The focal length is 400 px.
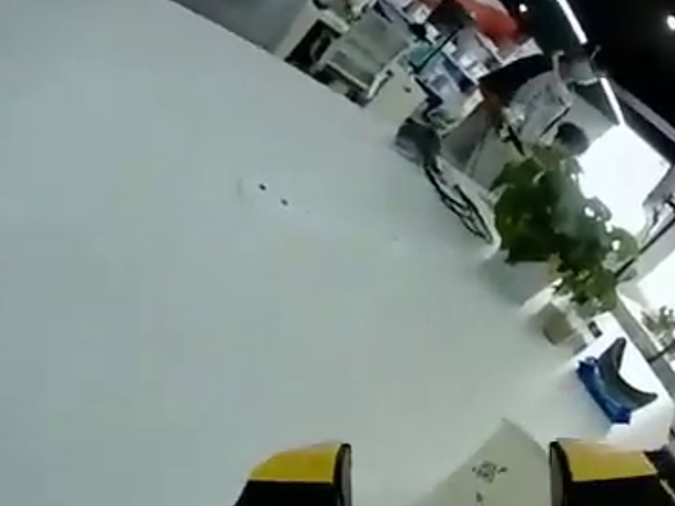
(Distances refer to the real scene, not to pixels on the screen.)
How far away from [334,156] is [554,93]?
1270 millimetres

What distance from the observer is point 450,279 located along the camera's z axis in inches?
25.10

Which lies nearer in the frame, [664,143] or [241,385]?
[241,385]

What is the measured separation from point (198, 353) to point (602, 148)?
661.7 centimetres

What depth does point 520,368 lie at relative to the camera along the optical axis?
0.56 meters

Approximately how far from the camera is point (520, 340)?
2.090 feet

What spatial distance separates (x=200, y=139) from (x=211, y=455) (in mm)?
362

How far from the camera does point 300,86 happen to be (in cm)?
88.4

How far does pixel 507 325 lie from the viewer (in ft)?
2.14

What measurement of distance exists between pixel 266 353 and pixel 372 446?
0.11 meters

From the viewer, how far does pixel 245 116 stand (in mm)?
583

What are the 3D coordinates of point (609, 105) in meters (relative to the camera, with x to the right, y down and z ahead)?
(4.102, -2.413, 4.879)

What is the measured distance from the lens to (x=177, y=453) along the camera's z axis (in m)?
0.20

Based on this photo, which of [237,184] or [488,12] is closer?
[237,184]

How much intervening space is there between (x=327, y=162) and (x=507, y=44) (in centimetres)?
615.8

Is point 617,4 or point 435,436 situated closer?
point 435,436

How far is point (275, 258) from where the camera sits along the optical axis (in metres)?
0.40

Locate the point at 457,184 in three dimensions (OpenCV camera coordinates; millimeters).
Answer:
(347, -202, 1121)

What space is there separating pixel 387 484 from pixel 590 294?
65.3cm

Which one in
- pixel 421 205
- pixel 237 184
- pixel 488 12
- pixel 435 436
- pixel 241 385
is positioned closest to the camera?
pixel 241 385

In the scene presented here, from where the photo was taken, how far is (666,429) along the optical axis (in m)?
0.86

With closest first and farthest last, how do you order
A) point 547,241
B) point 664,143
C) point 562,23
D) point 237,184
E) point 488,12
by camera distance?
point 237,184 → point 547,241 → point 664,143 → point 562,23 → point 488,12

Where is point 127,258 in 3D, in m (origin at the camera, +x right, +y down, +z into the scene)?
(-0.166, 0.004, 0.281)
